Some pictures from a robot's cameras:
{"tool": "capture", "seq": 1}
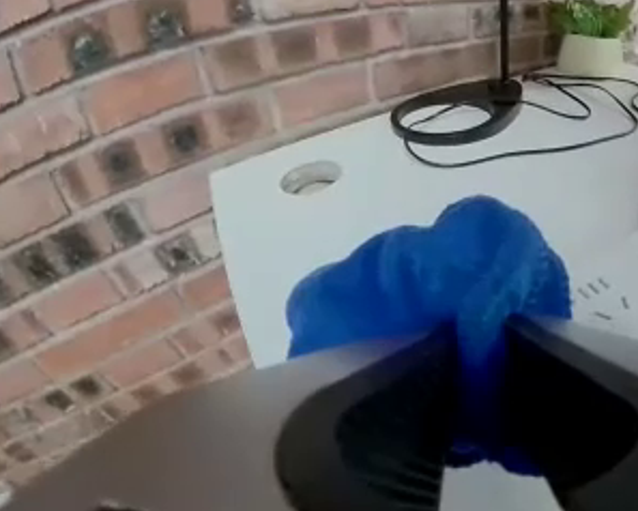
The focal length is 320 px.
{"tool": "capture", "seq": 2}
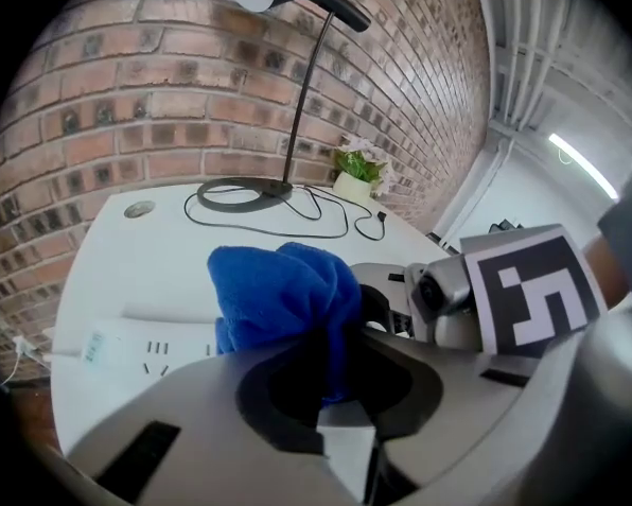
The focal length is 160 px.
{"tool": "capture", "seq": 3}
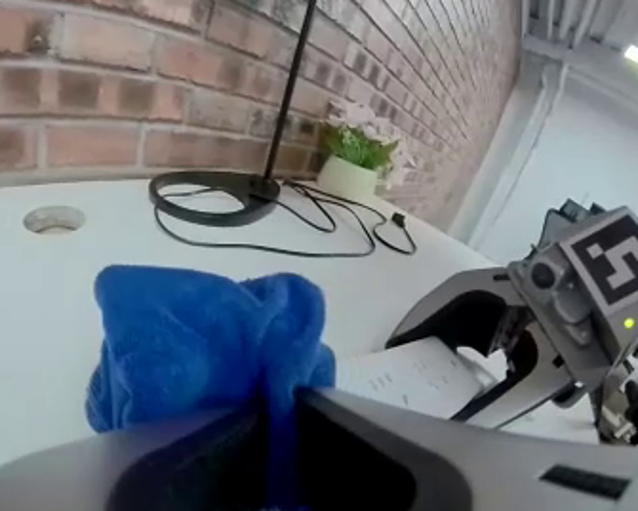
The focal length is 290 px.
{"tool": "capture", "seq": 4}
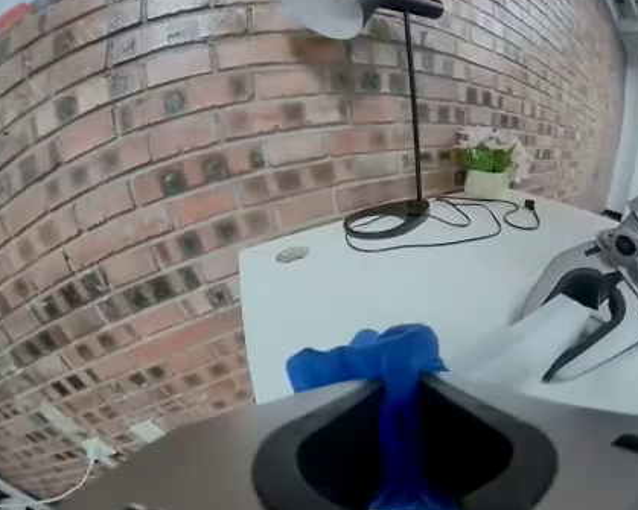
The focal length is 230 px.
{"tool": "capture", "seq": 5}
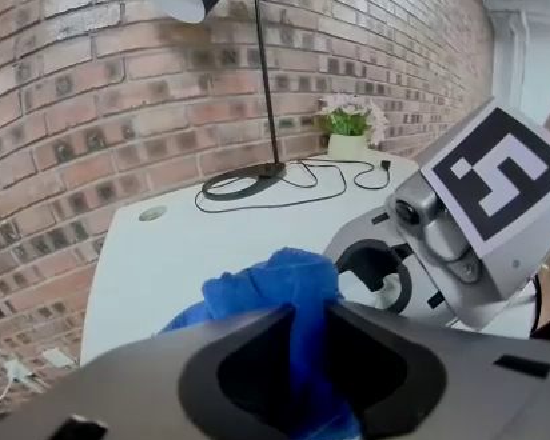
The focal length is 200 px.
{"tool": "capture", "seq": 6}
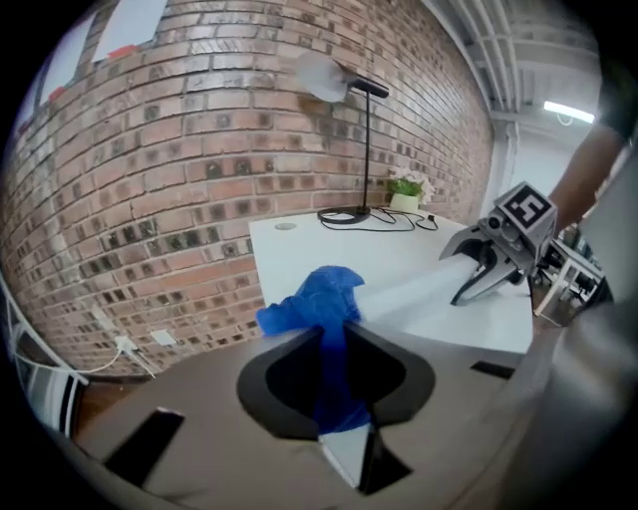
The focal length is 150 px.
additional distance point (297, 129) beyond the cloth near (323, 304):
259 mm.
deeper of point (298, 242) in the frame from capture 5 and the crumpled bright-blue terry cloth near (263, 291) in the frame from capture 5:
Point (298, 242) in the frame from capture 5.
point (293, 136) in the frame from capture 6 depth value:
372 mm.
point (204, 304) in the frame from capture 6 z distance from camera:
431 mm.
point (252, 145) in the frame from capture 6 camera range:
333 mm.
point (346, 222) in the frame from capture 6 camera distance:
424 mm.
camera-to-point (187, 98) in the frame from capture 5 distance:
392 mm.
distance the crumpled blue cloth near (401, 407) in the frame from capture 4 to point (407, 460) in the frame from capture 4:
29 mm.
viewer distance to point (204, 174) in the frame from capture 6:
300 mm.
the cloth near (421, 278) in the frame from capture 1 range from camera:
109 mm.
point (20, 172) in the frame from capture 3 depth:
205 mm.
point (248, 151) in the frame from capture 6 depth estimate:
334 mm.
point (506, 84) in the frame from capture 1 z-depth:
343 mm.
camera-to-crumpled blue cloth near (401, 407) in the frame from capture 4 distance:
88 mm.
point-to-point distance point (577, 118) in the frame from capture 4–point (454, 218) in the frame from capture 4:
1358 mm.
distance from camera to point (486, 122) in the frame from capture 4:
517 mm.
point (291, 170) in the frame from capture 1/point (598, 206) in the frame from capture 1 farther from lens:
Point (291, 170) in the frame from capture 1.
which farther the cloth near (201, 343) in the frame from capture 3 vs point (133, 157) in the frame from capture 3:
Point (133, 157) in the frame from capture 3.
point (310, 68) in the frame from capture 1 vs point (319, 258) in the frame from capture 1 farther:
Point (310, 68) in the frame from capture 1.
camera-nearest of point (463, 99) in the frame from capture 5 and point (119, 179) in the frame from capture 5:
Point (119, 179) in the frame from capture 5.
